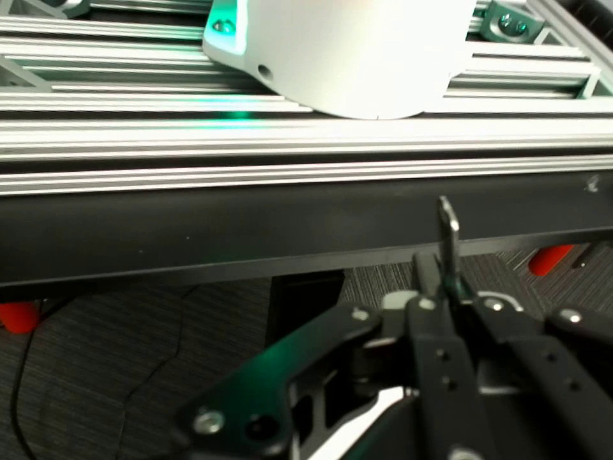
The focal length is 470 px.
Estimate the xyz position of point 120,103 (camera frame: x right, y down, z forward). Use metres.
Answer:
(-0.097, -0.067, 0.256)

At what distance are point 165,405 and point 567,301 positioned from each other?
1.111 metres

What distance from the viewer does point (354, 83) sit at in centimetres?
26.2

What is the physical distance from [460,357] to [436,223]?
7.78 inches

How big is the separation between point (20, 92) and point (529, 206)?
0.997 ft

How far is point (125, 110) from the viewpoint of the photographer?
0.837ft

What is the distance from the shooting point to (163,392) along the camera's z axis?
3.433ft

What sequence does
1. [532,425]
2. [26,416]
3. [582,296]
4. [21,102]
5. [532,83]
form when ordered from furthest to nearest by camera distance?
[582,296] → [26,416] → [532,83] → [21,102] → [532,425]

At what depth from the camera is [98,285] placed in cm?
23.7

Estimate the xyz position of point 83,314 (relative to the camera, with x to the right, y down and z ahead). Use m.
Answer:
(-0.519, 0.198, 1.149)

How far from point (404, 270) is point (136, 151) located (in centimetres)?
113.3

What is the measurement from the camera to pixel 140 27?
0.309 meters

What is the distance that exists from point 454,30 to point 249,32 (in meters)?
0.119

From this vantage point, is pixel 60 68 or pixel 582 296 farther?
pixel 582 296

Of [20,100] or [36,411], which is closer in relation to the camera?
[20,100]

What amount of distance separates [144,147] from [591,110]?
300 millimetres

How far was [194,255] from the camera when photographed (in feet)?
0.811

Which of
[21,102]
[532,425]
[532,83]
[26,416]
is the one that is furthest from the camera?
[26,416]

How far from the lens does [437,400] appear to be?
82 mm

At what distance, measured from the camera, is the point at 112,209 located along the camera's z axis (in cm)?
26.0

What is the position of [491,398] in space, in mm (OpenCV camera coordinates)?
(37, 34, 91)

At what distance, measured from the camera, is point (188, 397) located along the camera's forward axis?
1.044 m
